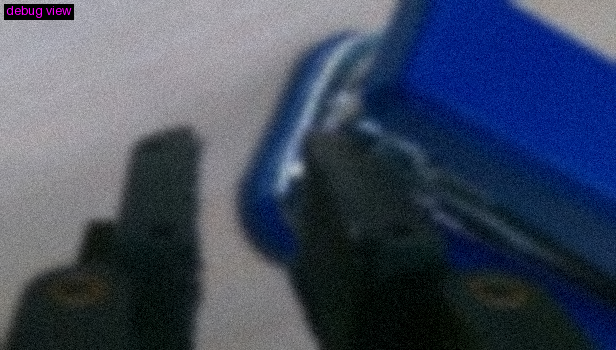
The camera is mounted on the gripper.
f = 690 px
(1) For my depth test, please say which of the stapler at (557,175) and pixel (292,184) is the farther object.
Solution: pixel (292,184)
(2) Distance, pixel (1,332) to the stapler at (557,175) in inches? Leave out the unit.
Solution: 4
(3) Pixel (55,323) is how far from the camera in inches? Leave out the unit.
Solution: 3
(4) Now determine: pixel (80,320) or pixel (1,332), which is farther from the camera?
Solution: pixel (1,332)
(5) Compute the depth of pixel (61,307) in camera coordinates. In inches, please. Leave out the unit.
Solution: 3
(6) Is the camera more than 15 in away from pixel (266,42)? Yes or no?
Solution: No.
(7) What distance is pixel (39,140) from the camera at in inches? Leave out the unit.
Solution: 6
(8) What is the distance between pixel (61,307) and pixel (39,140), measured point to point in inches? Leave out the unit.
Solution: 3
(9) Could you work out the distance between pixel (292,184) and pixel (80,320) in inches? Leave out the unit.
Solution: 3
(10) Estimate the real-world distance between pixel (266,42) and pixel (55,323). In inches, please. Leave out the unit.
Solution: 4
